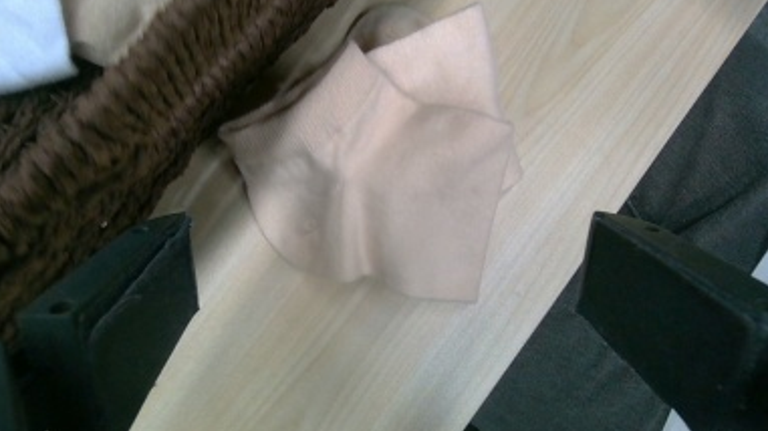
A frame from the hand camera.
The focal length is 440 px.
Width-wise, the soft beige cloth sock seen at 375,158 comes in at 4.4 in.
